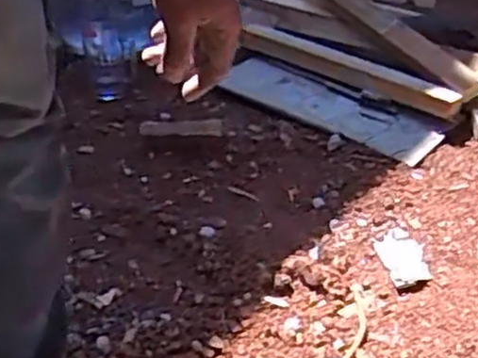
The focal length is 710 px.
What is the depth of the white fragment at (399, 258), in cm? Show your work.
Edge pixels: (390, 229), (420, 284)
Physical span ≈ 9.3 cm
Span in pixels = √((420 − 390)² + (284 − 229)²) = 63 px
Depth = focal length × physical span ÷ span in pixels = 710 × 9.3 ÷ 63 = 104.8 cm
